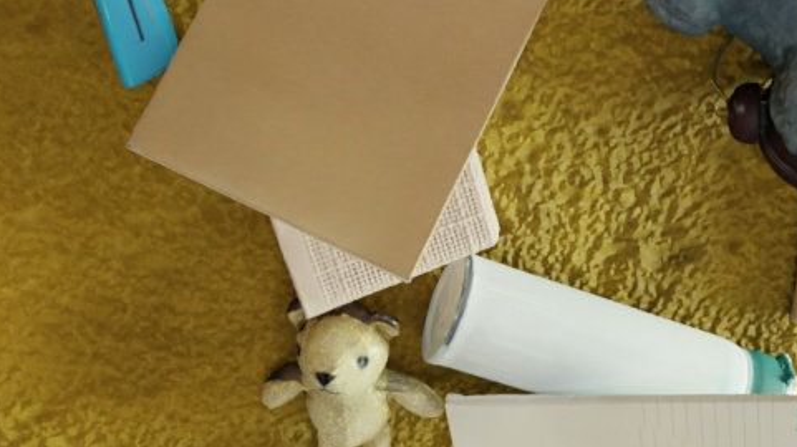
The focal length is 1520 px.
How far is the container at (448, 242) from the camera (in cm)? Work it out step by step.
Endpoints: (288, 271), (492, 200)
Physical size ~ 11.5 cm
Size in pixels = sqrt((492 - 288)**2 + (271 - 200)**2) = 216 px
Depth = focal length * physical size / size in pixels = 1520 * 11.5 / 216 = 80.9 cm
